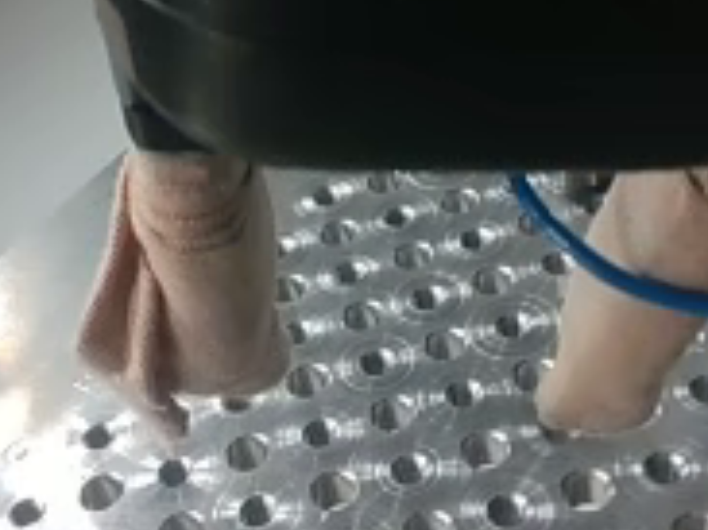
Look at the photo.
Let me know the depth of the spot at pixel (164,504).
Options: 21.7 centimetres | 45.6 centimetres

21.7 centimetres

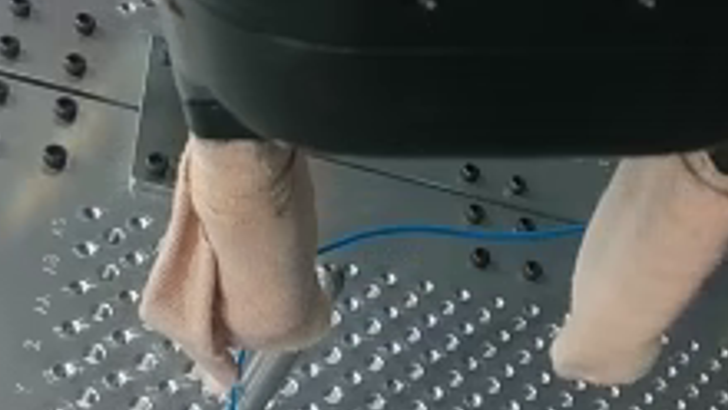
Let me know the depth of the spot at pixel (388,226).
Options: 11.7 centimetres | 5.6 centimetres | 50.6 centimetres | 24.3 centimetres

50.6 centimetres

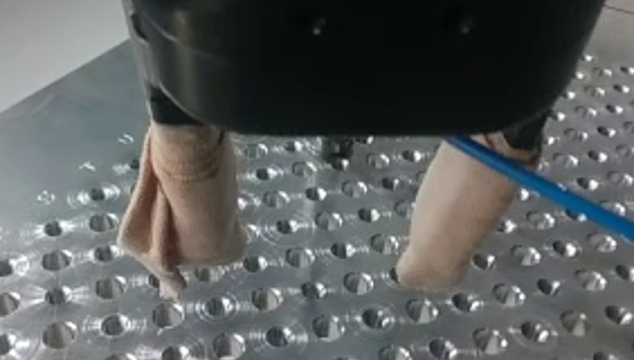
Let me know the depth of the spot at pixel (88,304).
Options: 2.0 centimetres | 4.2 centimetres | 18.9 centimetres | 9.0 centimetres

18.9 centimetres

